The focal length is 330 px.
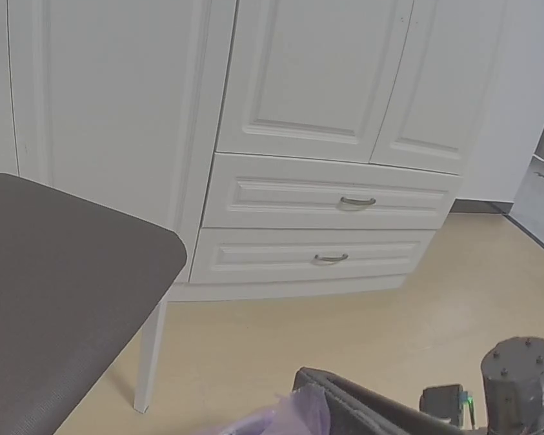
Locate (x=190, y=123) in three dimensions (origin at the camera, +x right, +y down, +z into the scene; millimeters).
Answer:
(-150, -183, 623)

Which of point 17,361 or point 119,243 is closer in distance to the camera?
point 17,361

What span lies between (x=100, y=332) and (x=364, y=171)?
0.742 m

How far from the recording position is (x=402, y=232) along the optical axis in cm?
105.9

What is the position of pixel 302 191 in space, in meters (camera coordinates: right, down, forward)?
(0.072, -0.061, 0.817)

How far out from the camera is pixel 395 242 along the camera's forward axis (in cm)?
107.4

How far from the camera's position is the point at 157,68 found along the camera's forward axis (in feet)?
1.774

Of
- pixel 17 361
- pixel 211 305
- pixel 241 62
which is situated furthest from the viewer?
pixel 211 305

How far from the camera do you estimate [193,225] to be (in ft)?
2.485

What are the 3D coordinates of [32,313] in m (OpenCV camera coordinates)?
(-0.204, 0.090, 0.237)

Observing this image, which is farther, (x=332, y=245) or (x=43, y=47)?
(x=332, y=245)

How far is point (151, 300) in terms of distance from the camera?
1.043 feet

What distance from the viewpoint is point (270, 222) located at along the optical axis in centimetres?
83.5

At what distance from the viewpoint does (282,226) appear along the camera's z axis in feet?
2.814

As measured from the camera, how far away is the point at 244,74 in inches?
24.25

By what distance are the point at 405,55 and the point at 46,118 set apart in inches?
30.69

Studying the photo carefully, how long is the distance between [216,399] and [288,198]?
480 millimetres

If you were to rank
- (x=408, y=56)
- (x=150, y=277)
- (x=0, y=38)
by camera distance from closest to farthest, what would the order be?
1. (x=150, y=277)
2. (x=0, y=38)
3. (x=408, y=56)

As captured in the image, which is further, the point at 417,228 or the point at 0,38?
the point at 417,228

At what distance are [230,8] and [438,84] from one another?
565 mm

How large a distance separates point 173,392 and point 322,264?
1.774 feet

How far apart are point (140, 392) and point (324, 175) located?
24.17 inches

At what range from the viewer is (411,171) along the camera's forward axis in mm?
927
